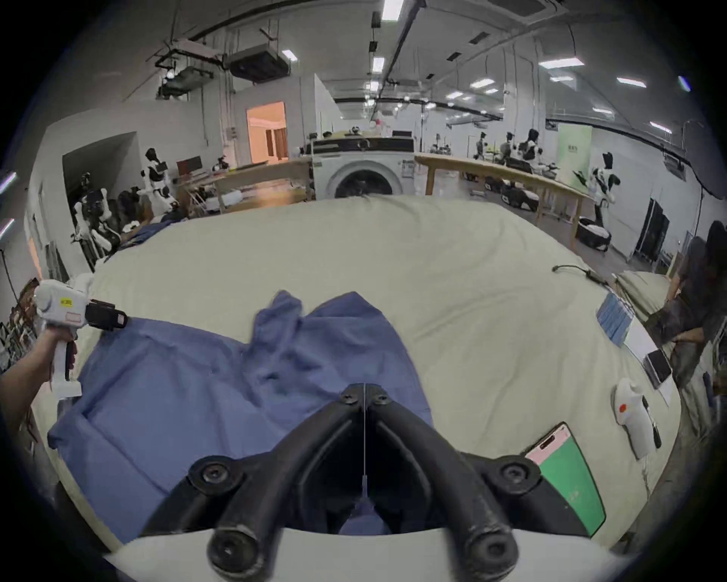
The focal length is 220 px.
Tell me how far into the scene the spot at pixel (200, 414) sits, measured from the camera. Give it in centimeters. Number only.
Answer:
15.3
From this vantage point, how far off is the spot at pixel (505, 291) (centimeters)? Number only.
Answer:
31.9
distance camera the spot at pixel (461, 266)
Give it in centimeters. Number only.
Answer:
37.8
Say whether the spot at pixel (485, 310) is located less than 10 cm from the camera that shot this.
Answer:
no
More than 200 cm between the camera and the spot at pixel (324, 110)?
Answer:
yes
